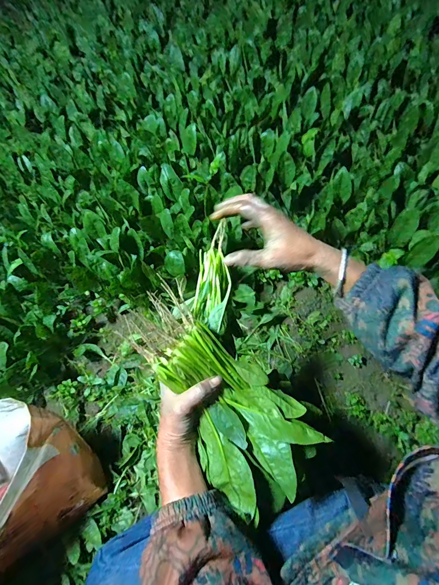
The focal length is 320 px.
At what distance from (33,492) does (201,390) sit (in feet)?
1.551

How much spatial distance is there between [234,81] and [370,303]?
98.0 cm

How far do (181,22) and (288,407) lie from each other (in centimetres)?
163.7

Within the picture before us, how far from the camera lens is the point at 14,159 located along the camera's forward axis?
41.13 inches

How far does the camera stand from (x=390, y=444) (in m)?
0.724

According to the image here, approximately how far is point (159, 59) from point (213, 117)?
1.647 feet

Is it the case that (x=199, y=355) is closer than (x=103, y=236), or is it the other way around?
(x=199, y=355)

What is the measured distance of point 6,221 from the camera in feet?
2.850

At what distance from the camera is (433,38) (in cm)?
115.7

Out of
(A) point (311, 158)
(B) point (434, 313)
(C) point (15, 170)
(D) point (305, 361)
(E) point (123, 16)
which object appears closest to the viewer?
(B) point (434, 313)

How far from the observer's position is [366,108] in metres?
0.970

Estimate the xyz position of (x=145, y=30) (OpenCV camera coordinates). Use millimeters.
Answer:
(-293, -1038, 1256)

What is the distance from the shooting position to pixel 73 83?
1.196m

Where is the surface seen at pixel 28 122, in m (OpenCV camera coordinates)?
(-0.684, -0.610, 1.135)

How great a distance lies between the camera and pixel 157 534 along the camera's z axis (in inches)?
12.93

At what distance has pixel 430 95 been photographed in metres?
1.028

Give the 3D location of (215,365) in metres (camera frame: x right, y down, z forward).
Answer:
(-0.004, 0.090, 0.393)

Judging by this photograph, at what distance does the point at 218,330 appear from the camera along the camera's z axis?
429 millimetres

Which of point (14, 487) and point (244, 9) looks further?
point (244, 9)

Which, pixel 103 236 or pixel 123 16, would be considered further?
pixel 123 16

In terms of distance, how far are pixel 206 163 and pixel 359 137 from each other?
486 mm

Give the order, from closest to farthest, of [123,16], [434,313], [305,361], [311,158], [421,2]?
[434,313] < [305,361] < [311,158] < [421,2] < [123,16]

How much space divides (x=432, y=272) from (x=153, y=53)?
1285 millimetres
